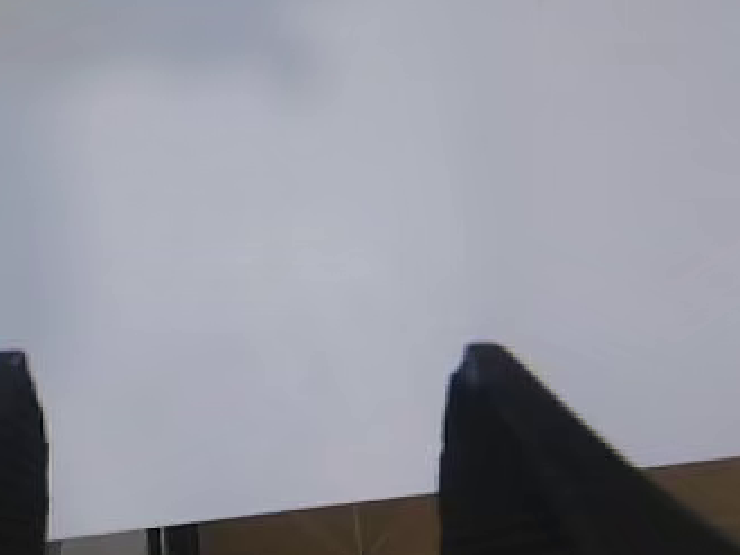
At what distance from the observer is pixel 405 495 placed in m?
0.335

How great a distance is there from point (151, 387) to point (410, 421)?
0.248 ft

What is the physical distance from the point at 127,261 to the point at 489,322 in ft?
0.347

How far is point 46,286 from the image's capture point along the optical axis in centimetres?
30.7

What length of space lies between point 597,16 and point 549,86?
0.078 feet

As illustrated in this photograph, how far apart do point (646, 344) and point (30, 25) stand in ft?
0.653

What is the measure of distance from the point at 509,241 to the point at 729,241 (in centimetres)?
6.4

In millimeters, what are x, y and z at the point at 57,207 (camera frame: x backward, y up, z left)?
(-303, 19, 88)

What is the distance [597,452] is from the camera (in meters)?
0.097

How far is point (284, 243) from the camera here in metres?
0.315

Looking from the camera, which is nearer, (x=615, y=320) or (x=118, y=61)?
(x=118, y=61)

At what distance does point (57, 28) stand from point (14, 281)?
0.073 m

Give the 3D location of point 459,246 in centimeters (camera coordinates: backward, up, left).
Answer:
(-32.3, 0.9, -2.6)

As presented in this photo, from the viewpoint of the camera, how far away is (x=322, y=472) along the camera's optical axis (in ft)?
1.082

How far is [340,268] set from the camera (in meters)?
0.319

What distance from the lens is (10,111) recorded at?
0.296 metres

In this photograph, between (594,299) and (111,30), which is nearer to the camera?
(111,30)

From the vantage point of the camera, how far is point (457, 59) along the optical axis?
1.025 feet

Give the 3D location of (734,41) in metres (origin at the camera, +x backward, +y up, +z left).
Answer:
(-0.324, 0.068, -0.103)

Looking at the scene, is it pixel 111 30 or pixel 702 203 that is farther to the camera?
pixel 702 203

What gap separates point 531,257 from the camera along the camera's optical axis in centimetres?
32.7
